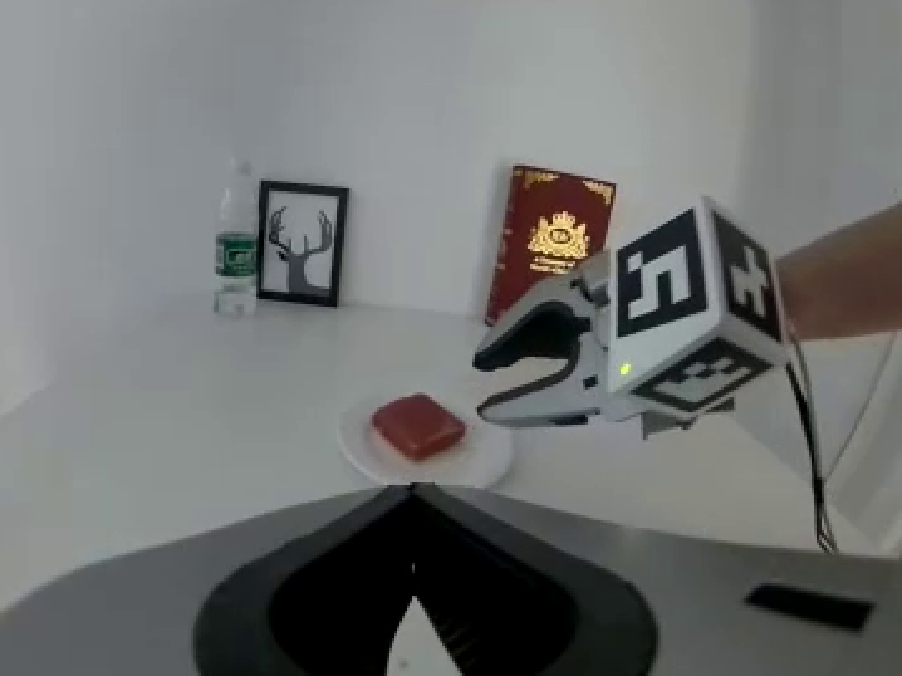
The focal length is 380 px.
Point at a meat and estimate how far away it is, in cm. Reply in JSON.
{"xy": [413, 425], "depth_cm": 31.6}
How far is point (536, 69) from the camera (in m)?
0.566
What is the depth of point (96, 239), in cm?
64.4
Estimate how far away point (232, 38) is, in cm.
55.1
